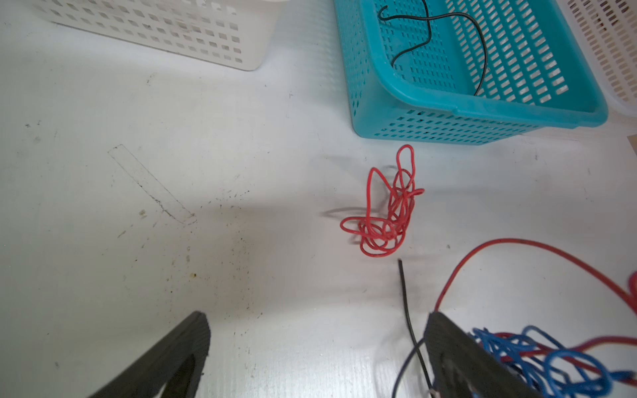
the teal basket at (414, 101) sideways correction - Right: 65 mm
jaw tips to the teal basket forward along the gripper's pointing direction - 97 mm
